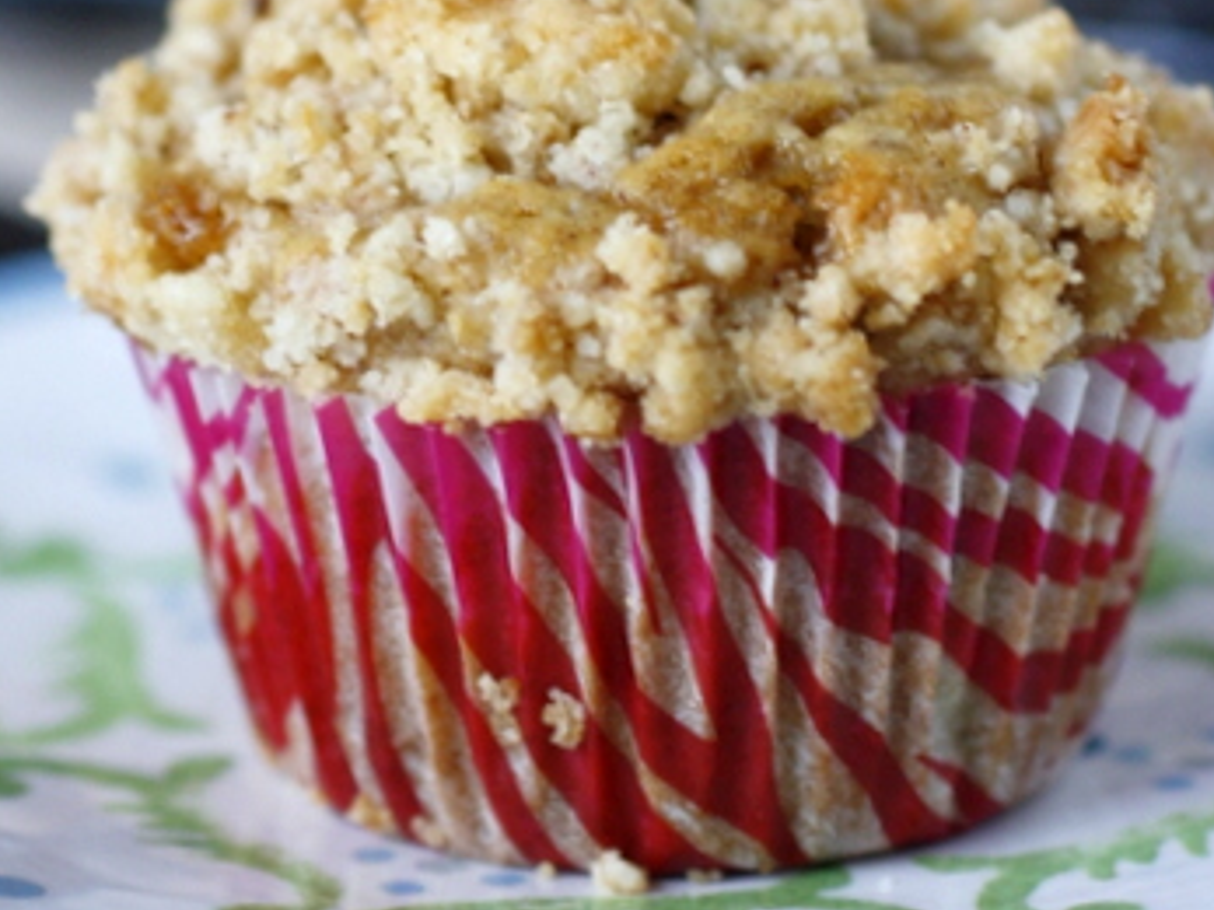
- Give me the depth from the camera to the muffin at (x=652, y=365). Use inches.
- 10.2 in
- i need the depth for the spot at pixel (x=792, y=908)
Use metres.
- 0.276 m
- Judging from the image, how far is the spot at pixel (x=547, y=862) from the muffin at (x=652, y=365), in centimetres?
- 4.1 cm
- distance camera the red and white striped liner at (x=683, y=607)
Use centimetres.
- 27.6 cm
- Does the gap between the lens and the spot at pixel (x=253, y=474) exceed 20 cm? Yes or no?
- yes
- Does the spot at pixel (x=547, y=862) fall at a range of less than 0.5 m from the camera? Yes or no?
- yes
